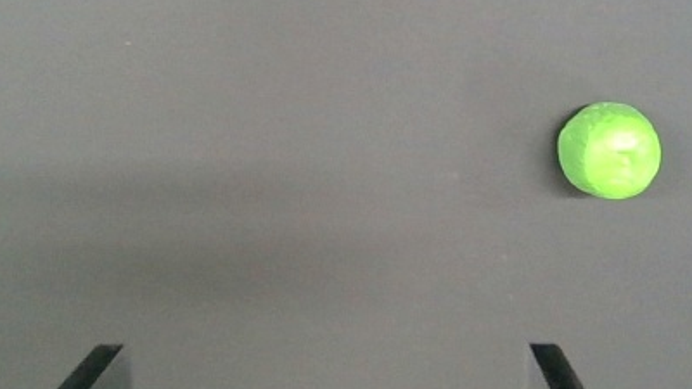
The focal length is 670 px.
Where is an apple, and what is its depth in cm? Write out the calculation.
Position in the image: (609, 149)
Opposite edges: (556, 151), (661, 151)
Apparent span = 661 - 556 = 105 px
Real span ≈ 7.9 cm
Depth = focal length * real span / apparent span = 670 * 7.9 / 105 = 50.4 cm
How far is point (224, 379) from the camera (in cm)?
61.1
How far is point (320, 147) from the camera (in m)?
0.569
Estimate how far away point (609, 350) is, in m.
0.605
